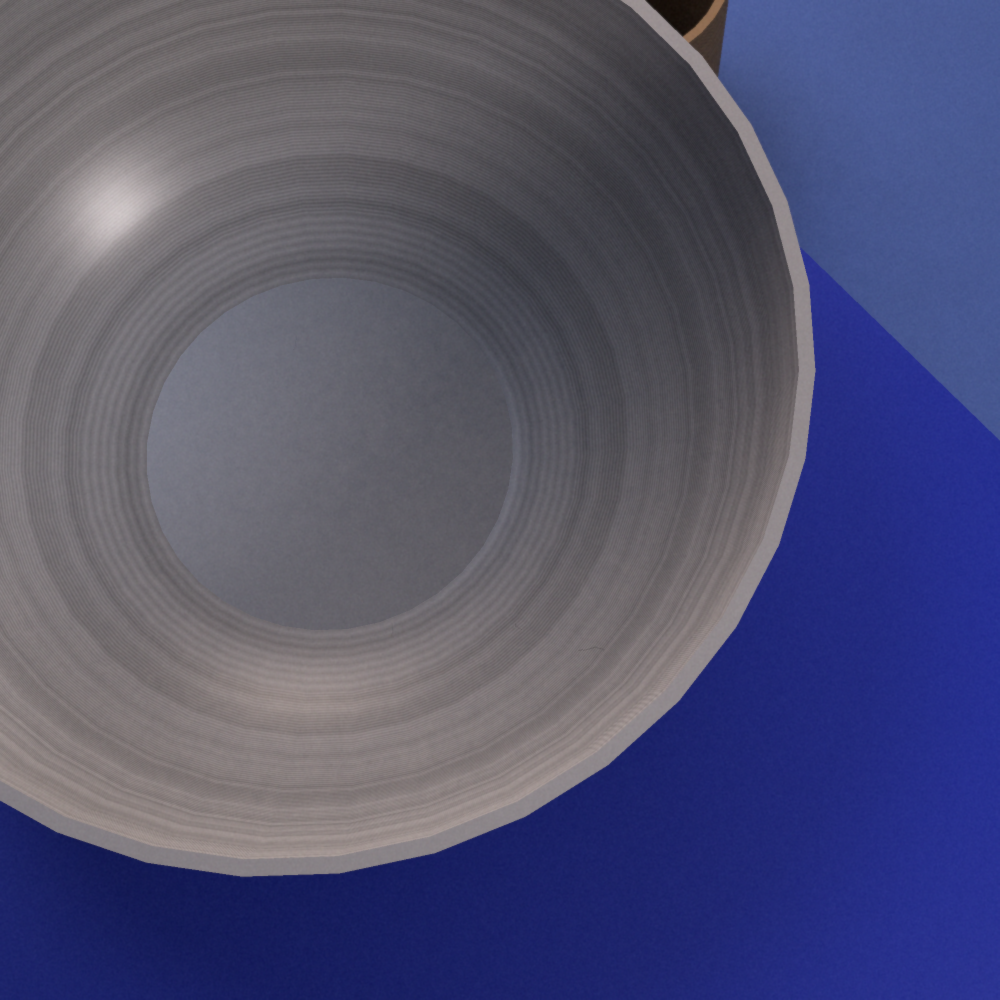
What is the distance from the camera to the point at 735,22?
84.6cm

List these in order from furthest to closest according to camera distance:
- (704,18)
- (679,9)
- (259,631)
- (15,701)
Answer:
(679,9)
(704,18)
(259,631)
(15,701)

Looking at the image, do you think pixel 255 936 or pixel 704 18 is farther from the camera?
pixel 704 18

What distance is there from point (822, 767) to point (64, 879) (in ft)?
0.522

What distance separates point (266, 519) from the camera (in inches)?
18.09

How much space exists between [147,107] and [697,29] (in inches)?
12.19

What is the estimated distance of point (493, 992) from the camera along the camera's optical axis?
1.429 feet

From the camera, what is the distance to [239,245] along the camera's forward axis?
18.63 inches

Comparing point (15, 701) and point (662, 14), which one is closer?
point (15, 701)

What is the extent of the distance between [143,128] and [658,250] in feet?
0.373

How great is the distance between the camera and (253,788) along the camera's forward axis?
1.372 ft

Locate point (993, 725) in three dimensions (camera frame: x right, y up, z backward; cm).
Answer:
(10.3, -4.7, -44.6)

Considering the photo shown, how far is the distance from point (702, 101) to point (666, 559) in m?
0.090

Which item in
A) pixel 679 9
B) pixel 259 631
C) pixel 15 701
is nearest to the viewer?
pixel 15 701

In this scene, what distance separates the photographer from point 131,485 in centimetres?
46.1

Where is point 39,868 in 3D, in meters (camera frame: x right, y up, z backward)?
(-0.096, -0.077, -0.445)

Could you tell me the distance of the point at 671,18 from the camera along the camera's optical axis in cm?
82.9

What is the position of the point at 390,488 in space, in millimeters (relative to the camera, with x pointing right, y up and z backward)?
(-24, 2, -460)

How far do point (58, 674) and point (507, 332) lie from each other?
121 millimetres

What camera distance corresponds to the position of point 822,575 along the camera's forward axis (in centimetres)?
45.6

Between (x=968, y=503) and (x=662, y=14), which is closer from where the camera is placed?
(x=968, y=503)

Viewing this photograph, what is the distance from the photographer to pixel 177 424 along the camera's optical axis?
46.6 cm

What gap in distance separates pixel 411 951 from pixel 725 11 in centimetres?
41.0
